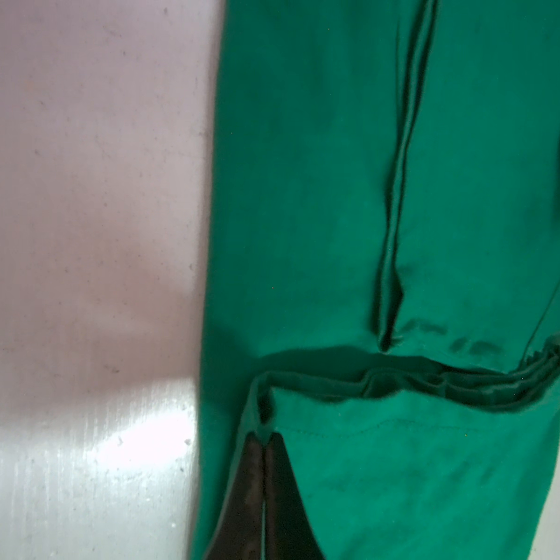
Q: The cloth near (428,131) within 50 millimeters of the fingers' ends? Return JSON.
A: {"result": false}
